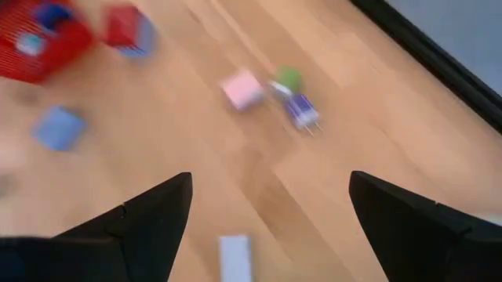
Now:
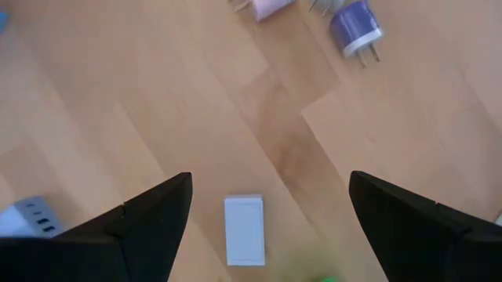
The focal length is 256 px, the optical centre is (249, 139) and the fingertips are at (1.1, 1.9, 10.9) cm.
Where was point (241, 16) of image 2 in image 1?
[228, 110]
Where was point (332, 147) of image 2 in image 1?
[300, 197]
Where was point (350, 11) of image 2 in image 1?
[293, 101]
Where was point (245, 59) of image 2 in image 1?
[231, 137]
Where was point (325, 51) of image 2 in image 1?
[286, 128]
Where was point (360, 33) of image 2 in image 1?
[302, 111]
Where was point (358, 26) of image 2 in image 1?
[300, 107]
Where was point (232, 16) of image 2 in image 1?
[222, 109]
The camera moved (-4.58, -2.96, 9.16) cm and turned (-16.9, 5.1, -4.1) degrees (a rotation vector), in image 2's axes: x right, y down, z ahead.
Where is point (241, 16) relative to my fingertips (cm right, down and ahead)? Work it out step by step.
In image 1: (228, 110)
Lens distortion: small
Corrected for the turn = (228, 110) rotated by (16.9, -5.1, 4.1) degrees = (207, 25)
Parallax in x = 207 − 241 = -34 px
Pixels from centre = 207 − 249 = -42 px
Depth = (focal length × move right − pixels from centre × move ahead) / parallax = (256 × (-4.58) − (-42) × 9.16) / (-34) = (-1172.48 − (-384.72)) / (-34) = -787.76 / (-34) = 23.2 cm
Right of the camera = (x − centre x) × depth / focal length = (241 − 249) × 23.2 / 256 = -0.7 cm
Down from the camera = (y − centre y) × depth / focal length = (16 − 139) × 23.2 / 256 = -11.1 cm
From the fingertips = (right, down, depth) − fingertips = (-0.7, -11.1, 23.2) − (1.1, 1.9, 10.9) = (-1.8, -13.0, 12.3) cm
If I closed now, would that point be between the fingertips? no
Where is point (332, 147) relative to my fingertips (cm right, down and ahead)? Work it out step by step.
In image 1: (300, 197)
Lens distortion: small
Corrected for the turn = (300, 197) rotated by (16.9, -5.1, 4.1) degrees = (274, 123)
Parallax in x = 274 − 332 = -58 px
Pixels from centre = 274 − 249 = 25 px
Depth = (focal length × move right − pixels from centre × move ahead) / parallax = (256 × (-4.58) − 25 × 9.16) / (-58) = (-1172.48 − 229) / (-58) = -1401.48 / (-58) = 24.2 cm
Right of the camera = (x − centre x) × depth / focal length = (332 − 249) × 24.2 / 256 = 7.8 cm
Down from the camera = (y − centre y) × depth / focal length = (147 − 139) × 24.2 / 256 = 0.8 cm
From the fingertips = (right, down, depth) − fingertips = (7.8, 0.8, 24.2) − (1.1, 1.9, 10.9) = (6.7, -1.1, 13.3) cm
If I closed now, would that point be between the fingertips? no
